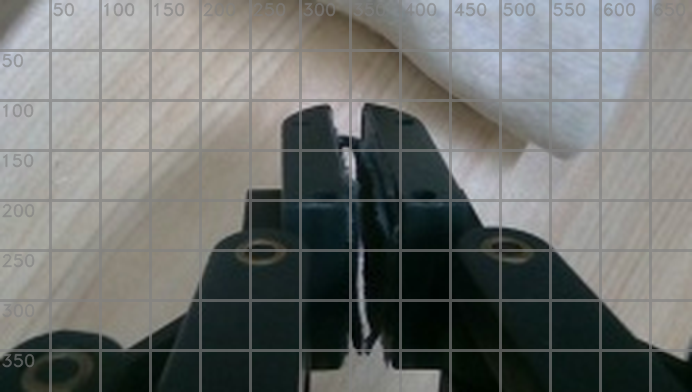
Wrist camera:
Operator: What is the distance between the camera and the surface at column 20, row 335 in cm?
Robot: From where the picture was taken, the surface at column 20, row 335 is about 10.8cm away.
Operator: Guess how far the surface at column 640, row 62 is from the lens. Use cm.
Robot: Looking through the camera, the surface at column 640, row 62 is about 14.9cm away.
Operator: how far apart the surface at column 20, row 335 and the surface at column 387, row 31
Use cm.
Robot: The surface at column 20, row 335 and the surface at column 387, row 31 sit about 8.8cm from each other.
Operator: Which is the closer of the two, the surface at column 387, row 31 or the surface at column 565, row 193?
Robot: Comparing the surface at column 387, row 31 with the surface at column 565, row 193, the nearer to the camera is the surface at column 387, row 31.
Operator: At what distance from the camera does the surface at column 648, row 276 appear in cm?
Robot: The estimated depth of the surface at column 648, row 276 from the camera is 15.0cm.
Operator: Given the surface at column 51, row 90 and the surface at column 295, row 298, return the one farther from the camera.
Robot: Of the surface at column 51, row 90 and the surface at column 295, row 298, the camera is farther from the surface at column 51, row 90.
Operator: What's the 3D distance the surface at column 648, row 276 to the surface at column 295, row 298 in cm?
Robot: A string stretched from the surface at column 648, row 276 to the surface at column 295, row 298 would measure 11.6cm.
